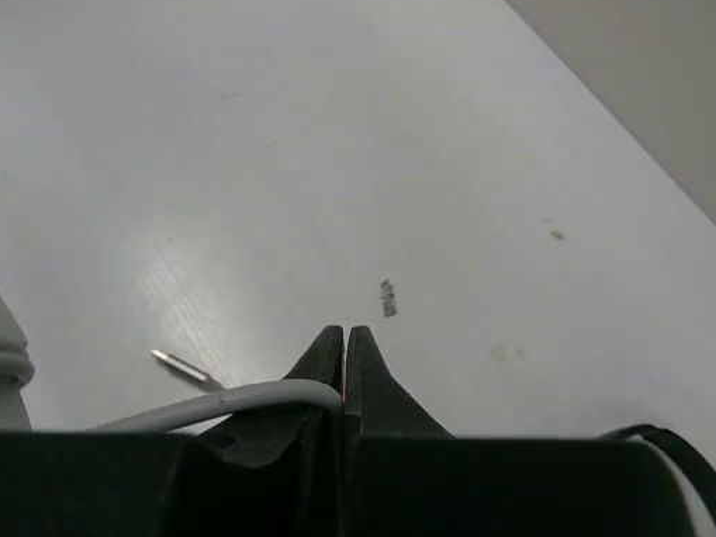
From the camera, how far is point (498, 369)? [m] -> 0.434 meters, roughly.
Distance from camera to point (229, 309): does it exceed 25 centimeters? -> yes
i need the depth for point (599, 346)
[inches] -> About 17.8 inches from the camera.
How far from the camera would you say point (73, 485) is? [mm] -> 32 millimeters.
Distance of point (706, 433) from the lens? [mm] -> Depth: 432 millimeters.
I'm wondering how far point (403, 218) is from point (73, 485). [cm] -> Estimated: 45.1 centimeters.
